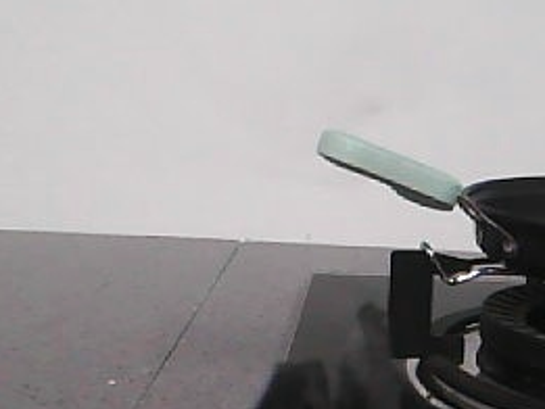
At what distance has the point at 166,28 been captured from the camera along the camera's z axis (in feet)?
2.409

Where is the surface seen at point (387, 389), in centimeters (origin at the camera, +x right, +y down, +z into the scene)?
(1.3, 2.1, 11.5)

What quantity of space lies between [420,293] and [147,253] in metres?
0.311

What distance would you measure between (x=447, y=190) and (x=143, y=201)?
384 millimetres

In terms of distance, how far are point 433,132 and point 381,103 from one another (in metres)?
0.043

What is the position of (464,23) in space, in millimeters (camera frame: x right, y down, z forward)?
(135, -127, 712)

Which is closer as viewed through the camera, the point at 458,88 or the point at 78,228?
the point at 458,88

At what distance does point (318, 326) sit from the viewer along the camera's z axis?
22.43 inches

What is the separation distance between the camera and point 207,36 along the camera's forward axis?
0.733 metres

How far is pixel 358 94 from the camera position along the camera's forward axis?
73.2 cm

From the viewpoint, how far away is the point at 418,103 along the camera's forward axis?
72.9 cm

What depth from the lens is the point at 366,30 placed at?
0.720 metres

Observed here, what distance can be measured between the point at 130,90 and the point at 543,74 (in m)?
0.296

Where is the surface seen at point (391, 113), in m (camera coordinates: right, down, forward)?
(0.086, -0.066, 0.733)

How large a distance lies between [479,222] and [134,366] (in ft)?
0.612

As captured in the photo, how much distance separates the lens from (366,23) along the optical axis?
719mm

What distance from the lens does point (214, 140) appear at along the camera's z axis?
29.57 inches

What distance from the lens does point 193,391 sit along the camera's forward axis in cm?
47.7

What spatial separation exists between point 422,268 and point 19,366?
0.202 meters
